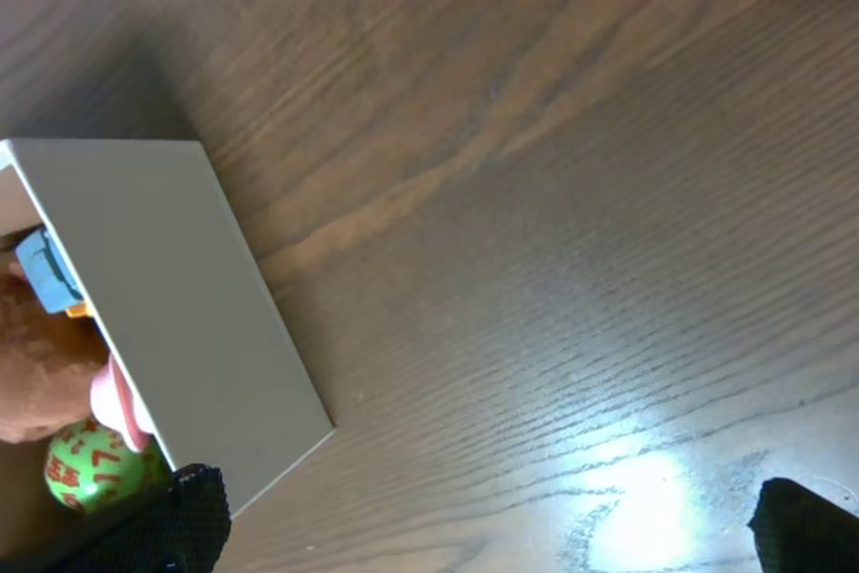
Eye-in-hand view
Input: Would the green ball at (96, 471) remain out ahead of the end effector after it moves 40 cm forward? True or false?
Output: False.
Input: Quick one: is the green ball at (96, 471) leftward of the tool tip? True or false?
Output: True.
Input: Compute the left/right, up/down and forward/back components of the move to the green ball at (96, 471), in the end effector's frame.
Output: Left: 22.9 cm, then down: 15.0 cm, then forward: 18.4 cm.
